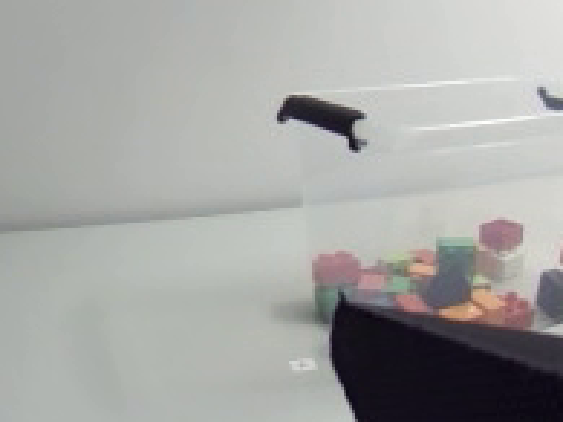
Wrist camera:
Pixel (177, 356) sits 48 cm from the camera.
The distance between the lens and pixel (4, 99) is 72 cm.
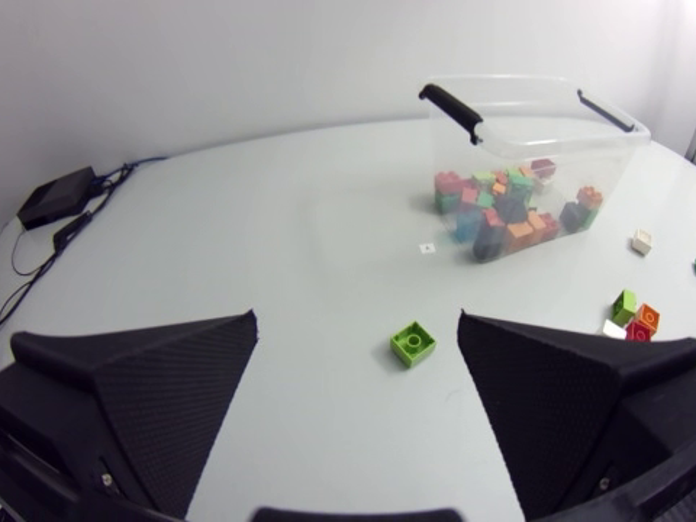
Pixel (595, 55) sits 54 cm from the camera.
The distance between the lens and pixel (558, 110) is 41 cm.
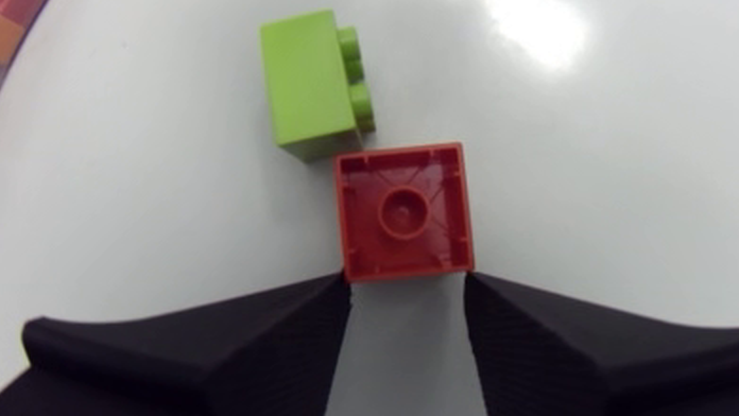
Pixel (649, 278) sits 12 cm from the camera.
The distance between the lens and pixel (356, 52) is 10 cm.
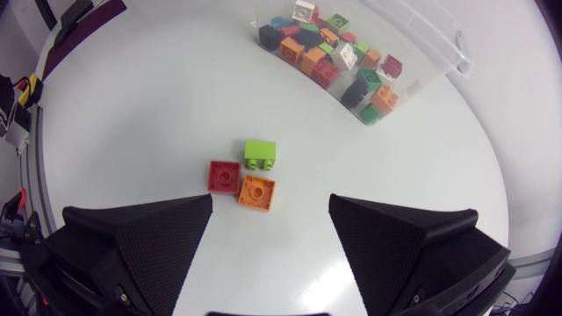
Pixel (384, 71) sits 18 cm from the camera.
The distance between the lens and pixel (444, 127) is 29 cm.
